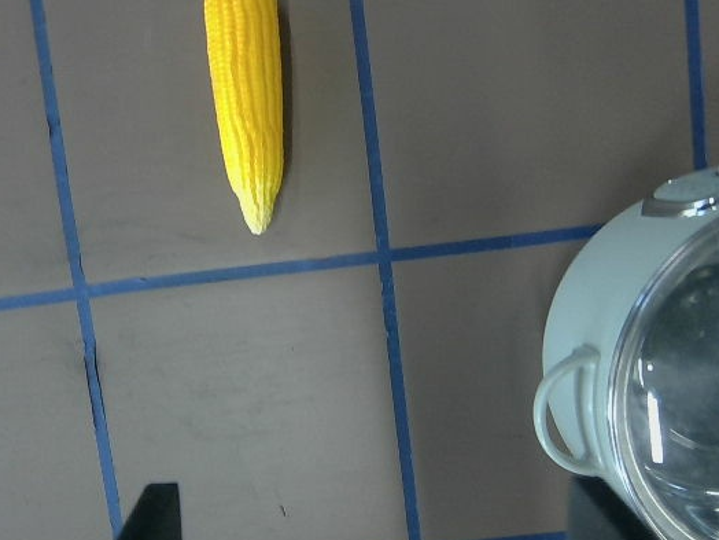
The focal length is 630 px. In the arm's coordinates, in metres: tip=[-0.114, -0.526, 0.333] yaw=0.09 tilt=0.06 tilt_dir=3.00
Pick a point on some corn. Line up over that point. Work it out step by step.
Corn: pixel (240, 10)
Going straight down, the gripper lands at: (358, 299)
Gap right in the picture ≈ -0.078 m
Gap up in the picture ≈ 0.204 m
Picture right, in the arm's axes = (cos(yaw), sin(yaw)) = (cos(0.09), sin(0.09)) = (0.996, 0.090)
Picture up, in the arm's axes = (-sin(yaw), cos(yaw)) = (-0.090, 0.996)
Move = gap right × picture right + gap up × picture up = -0.078 × (0.996, 0.090) + 0.204 × (-0.090, 0.996) = (-0.096, 0.196) m
Target = tip + move = (-0.114, -0.526) + (-0.096, 0.196) = (-0.210, -0.330) m
Distance to move = √((-0.096)² + 0.196²) = 0.218 m
Lined up to begin with (within 0.02 m)? 0.218 ≥ 0.02, so no
